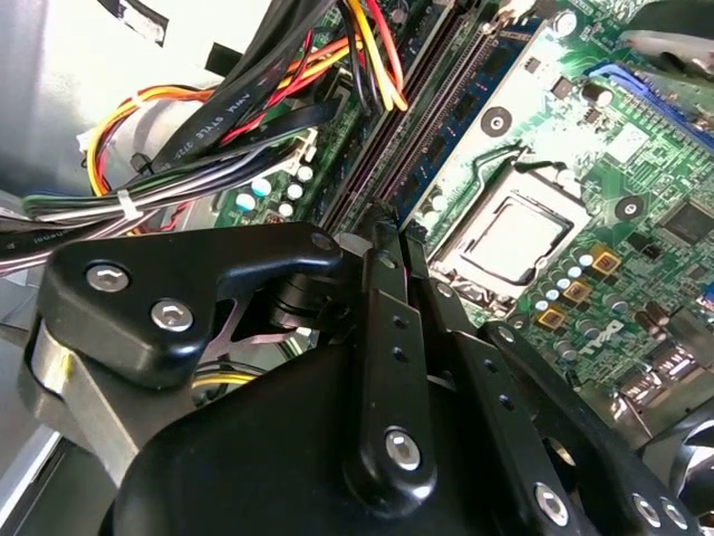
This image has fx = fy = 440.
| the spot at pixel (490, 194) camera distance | 18cm |
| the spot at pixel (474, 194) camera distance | 19cm |
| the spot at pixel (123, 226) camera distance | 13cm |
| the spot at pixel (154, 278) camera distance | 8cm |
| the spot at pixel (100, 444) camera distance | 7cm |
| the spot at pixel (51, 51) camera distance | 17cm |
